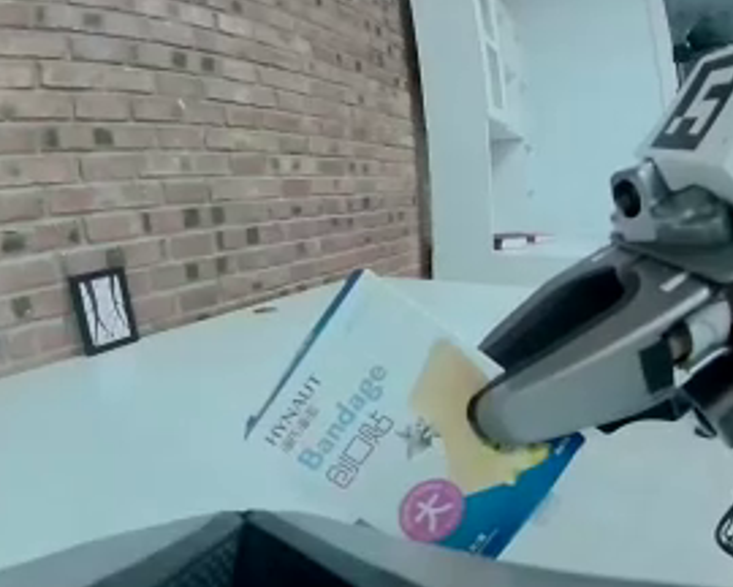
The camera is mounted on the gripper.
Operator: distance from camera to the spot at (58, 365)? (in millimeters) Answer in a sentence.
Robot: That's 574 millimeters.
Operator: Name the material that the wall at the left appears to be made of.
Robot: Brick
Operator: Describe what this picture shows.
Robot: A gripper is at a bandage box above a white surface, with a small framed picture by a brick wall and white shelving in the background.
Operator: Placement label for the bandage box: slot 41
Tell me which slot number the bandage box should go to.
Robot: The bandage box should go to slot 41.
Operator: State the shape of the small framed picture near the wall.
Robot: Rectangular
